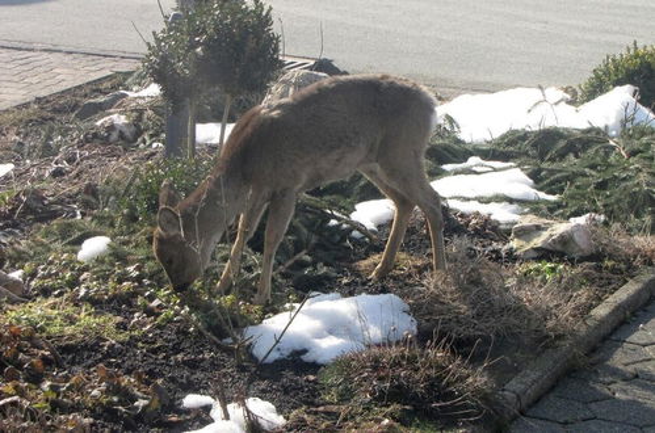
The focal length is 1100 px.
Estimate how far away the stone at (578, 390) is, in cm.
680.9
